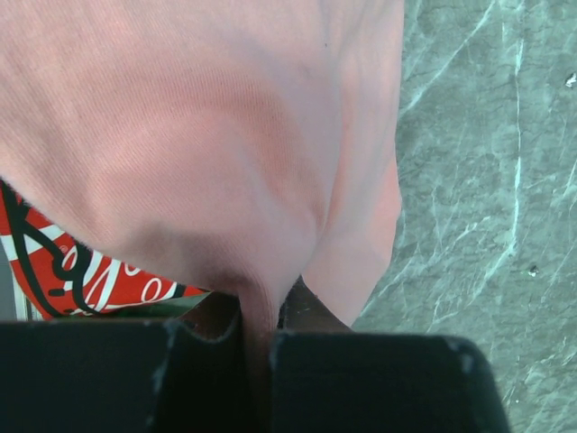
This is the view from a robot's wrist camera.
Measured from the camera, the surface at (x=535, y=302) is 0.387 meters away.
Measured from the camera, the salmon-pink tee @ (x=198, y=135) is 0.107 meters away.
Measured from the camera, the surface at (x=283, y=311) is 0.087 meters away.
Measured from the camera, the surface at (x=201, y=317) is 0.080 meters away.
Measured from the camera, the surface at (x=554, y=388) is 0.413 meters away.
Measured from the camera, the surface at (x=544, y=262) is 0.379 meters away.
